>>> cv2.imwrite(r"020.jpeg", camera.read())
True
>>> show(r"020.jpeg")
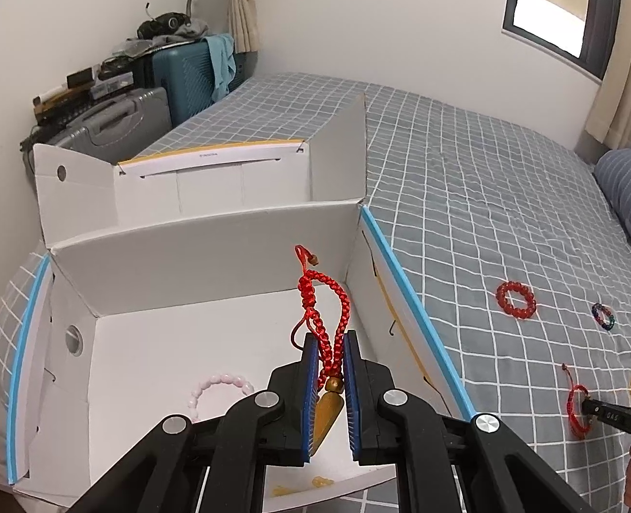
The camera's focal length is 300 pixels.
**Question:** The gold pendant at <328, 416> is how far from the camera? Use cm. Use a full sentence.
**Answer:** In camera coordinates, the gold pendant at <328, 416> has a depth of 10.0 centimetres.

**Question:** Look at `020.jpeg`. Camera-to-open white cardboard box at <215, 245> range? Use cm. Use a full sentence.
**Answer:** The distance between the lens and the open white cardboard box at <215, 245> is 27.8 centimetres.

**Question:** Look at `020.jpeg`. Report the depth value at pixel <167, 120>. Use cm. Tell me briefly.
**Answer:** Along the camera's viewing axis, pixel <167, 120> is 79.0 centimetres out.

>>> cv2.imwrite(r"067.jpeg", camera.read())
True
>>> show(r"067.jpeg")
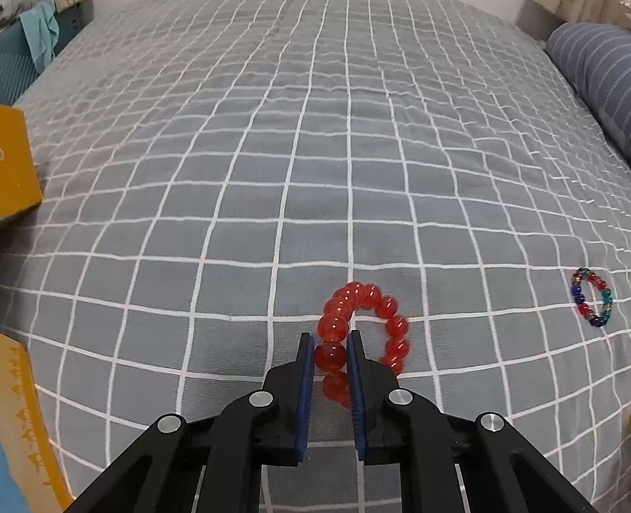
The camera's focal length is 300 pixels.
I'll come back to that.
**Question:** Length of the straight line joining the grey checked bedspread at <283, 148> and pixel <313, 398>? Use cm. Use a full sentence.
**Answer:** The straight-line distance between the grey checked bedspread at <283, 148> and pixel <313, 398> is 20.6 centimetres.

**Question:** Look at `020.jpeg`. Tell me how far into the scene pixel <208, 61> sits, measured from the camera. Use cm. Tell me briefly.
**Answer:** Along the camera's viewing axis, pixel <208, 61> is 82.9 centimetres out.

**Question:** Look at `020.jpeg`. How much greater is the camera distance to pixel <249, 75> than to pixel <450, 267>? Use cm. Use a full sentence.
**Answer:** How much farther pixel <249, 75> is than pixel <450, 267> from the camera: 71.3 centimetres.

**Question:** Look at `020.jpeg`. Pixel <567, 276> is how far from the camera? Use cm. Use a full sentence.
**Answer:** The estimated depth of pixel <567, 276> from the camera is 42.1 centimetres.

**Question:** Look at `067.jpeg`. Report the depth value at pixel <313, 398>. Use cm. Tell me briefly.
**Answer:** The range from the camera to pixel <313, 398> is 14.7 centimetres.

